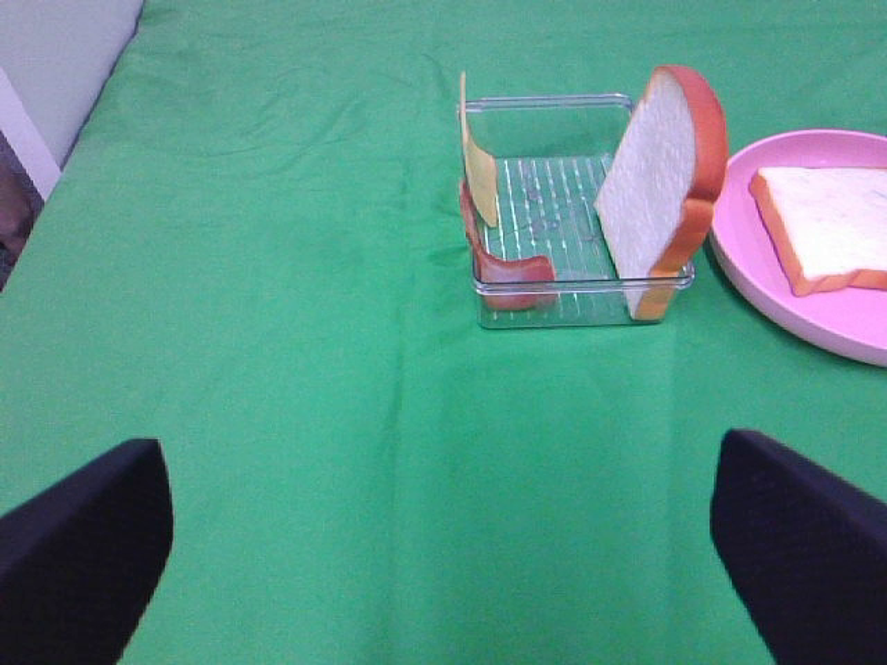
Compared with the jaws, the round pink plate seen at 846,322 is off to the right.
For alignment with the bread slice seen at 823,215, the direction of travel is right.
